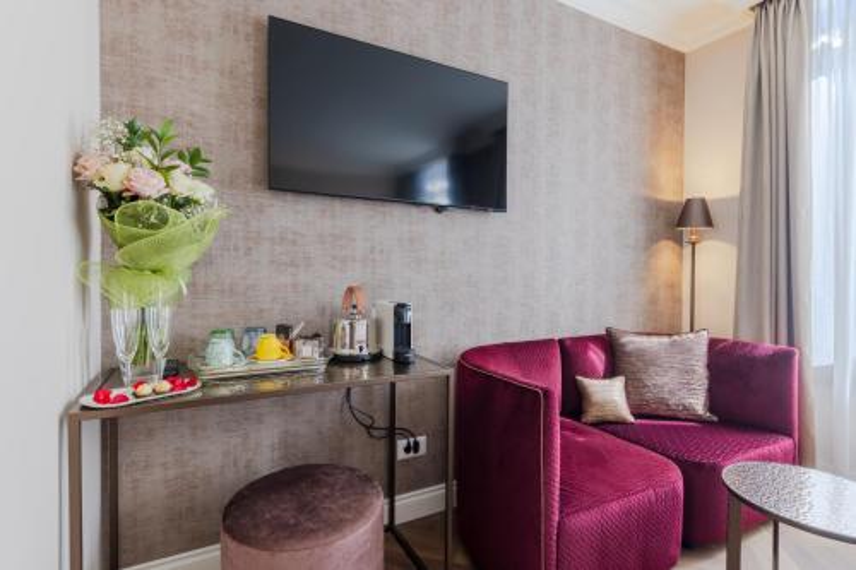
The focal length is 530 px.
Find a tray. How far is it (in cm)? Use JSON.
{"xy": [254, 368], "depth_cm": 149.6}
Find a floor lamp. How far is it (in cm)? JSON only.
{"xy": [692, 237], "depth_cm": 275.5}
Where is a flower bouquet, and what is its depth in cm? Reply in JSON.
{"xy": [148, 213], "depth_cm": 128.5}
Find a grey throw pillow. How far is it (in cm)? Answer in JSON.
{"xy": [663, 374], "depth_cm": 218.6}
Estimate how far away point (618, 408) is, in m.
2.104
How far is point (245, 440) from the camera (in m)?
1.745
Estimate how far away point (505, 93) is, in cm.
217.1
